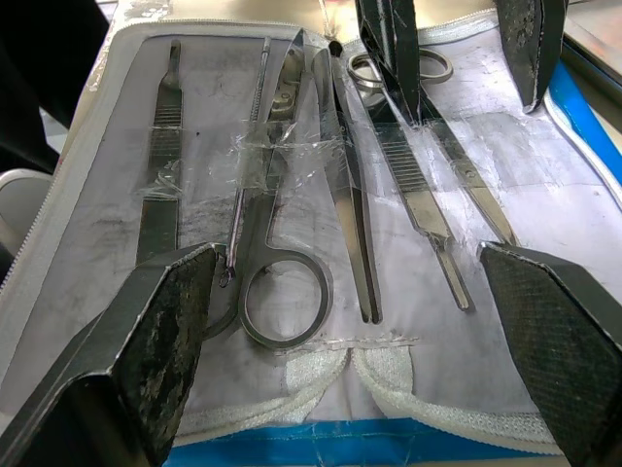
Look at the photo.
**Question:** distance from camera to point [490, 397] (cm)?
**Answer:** 7.6 cm

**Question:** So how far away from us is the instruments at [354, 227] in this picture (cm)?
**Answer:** 10.3 cm

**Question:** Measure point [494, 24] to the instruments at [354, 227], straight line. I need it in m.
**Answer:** 0.119 m

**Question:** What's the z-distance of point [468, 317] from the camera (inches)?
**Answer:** 3.4 in

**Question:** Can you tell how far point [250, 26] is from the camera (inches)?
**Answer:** 6.8 in

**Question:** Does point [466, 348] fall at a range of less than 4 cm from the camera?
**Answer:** No

